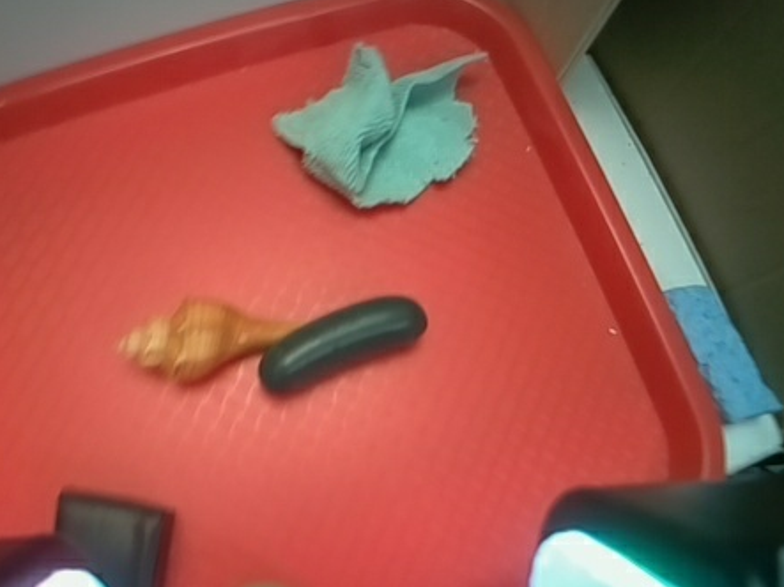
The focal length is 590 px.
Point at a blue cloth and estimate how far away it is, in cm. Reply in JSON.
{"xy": [733, 377], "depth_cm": 25.6}
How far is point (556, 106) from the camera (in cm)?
26.8
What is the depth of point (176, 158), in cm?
27.2
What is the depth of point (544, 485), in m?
0.252
